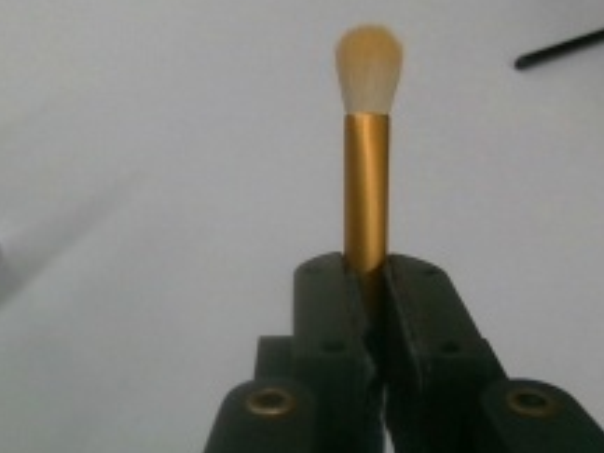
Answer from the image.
**Compute the depth of the brush at (364, 144) in camera coordinates. Answer in metres. Digits only.**
0.084

**When you look at this picture and think about how far things are from the camera, which would you say is nearer, point (96, 160) or point (222, 345)?**
point (222, 345)

**Is point (507, 227) farther from the camera than point (261, 440)? Return a boolean.**
True

**How far from the camera would you say point (420, 213) is? Answer in metres. Digits only.**
0.268

**Range to point (571, 359)? Answer in metres. Digits only.**
0.236

**Tell me if point (258, 225) is beyond 0.53 meters from the camera. Return a boolean.**
False

